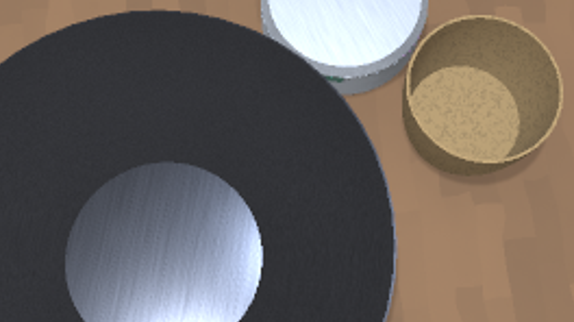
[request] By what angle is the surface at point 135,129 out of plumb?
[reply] 54°
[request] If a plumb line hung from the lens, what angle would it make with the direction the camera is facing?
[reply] 15°
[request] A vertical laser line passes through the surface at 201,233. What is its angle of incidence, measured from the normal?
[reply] 0°
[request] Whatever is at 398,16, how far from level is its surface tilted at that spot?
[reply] 0°
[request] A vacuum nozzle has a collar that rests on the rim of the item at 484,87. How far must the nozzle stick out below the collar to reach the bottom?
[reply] 5 cm
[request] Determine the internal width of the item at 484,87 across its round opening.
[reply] 7 cm
